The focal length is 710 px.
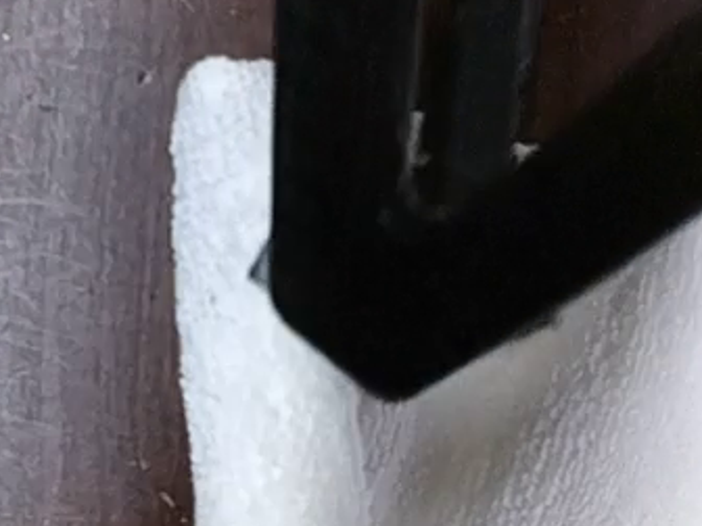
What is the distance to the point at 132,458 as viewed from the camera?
0.323 ft

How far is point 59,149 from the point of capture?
3.78 inches

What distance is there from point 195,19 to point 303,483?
6.8cm

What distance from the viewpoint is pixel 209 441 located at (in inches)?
3.04

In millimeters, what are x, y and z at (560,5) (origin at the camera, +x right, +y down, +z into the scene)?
(36, -43, 111)

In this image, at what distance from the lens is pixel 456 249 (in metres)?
0.056

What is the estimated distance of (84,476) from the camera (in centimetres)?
9.7

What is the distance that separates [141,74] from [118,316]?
0.036m

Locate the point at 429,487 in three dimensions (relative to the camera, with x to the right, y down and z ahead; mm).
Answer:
(12, 33, 101)

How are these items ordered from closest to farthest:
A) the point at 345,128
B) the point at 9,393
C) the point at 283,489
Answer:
the point at 345,128
the point at 283,489
the point at 9,393

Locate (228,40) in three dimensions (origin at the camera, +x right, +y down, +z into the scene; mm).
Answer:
(-18, -33, 101)

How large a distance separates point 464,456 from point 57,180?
0.236 ft

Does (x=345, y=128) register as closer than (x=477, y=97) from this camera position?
Yes

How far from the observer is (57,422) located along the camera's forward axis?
96mm

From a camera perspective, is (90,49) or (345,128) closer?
(345,128)

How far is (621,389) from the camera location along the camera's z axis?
0.107 m

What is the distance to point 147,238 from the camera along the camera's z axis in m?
0.099

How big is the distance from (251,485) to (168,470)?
30 mm

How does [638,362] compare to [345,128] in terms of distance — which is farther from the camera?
[638,362]

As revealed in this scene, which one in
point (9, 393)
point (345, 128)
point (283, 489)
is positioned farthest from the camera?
point (9, 393)

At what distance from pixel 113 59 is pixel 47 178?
0.066 ft

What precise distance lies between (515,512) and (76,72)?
0.094m

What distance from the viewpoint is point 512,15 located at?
78mm
